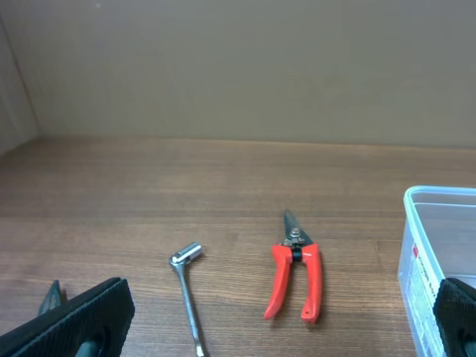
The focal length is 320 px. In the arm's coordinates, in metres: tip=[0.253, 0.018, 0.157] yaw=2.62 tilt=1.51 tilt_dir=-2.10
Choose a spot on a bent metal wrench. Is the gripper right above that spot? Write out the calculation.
Bent metal wrench: at (189, 253)
Going straight down, the gripper lands: below the picture
Error right in the picture ≈ -0.098 m
Error up in the picture ≈ 0.191 m
Picture right, in the arm's axes = (cos(yaw), sin(yaw)) = (cos(2.62), sin(2.62)) = (-0.867, 0.498)
Picture up, in the arm's axes = (-sin(yaw), cos(yaw)) = (-0.498, -0.867)
Move = error right × picture right + error up × picture up = -0.098 × (-0.867, 0.498) + 0.191 × (-0.498, -0.867) = (-0.010, -0.214) m
Goal = tip + move = (0.253, 0.018) + (-0.010, -0.214) = (0.243, -0.196) m
Distance to move = √((-0.010)² + (-0.214)²) = 0.214 m
Lined up (within 0.02 m)? 0.214 ≥ 0.02, so no
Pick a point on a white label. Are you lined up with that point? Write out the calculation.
White label: at (422, 284)
Going straight down, the gripper lands: below the picture
Error right in the picture ≈ 0.100 m
Error up in the picture ≈ 0.095 m
Picture right, in the arm's axes = (cos(yaw), sin(yaw)) = (cos(2.62), sin(2.62)) = (-0.867, 0.498)
Picture up, in the arm's axes = (-sin(yaw), cos(yaw)) = (-0.498, -0.867)
Move = error right × picture right + error up × picture up = 0.100 × (-0.867, 0.498) + 0.095 × (-0.498, -0.867) = (-0.134, -0.033) m
Goal = tip + move = (0.253, 0.018) + (-0.134, -0.033) = (0.119, -0.015) m
Distance to move = √((-0.134)² + (-0.033)²) = 0.138 m
Lined up (within 0.02 m)? 0.138 ≥ 0.02, so no
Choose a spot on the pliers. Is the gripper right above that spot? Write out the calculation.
Pliers: at (297, 249)
Going straight down, the gripper lands: below the picture
Error right in the picture ≈ 0.017 m
Error up in the picture ≈ 0.198 m
Picture right, in the arm's axes = (cos(yaw), sin(yaw)) = (cos(2.62), sin(2.62)) = (-0.867, 0.498)
Picture up, in the arm's axes = (-sin(yaw), cos(yaw)) = (-0.498, -0.867)
Move = error right × picture right + error up × picture up = 0.017 × (-0.867, 0.498) + 0.198 × (-0.498, -0.867) = (-0.113, -0.163) m
Goal = tip + move = (0.253, 0.018) + (-0.113, -0.163) = (0.140, -0.145) m
Distance to move = √((-0.113)² + (-0.163)²) = 0.198 m
Lined up (within 0.02 m)? 0.198 ≥ 0.02, so no
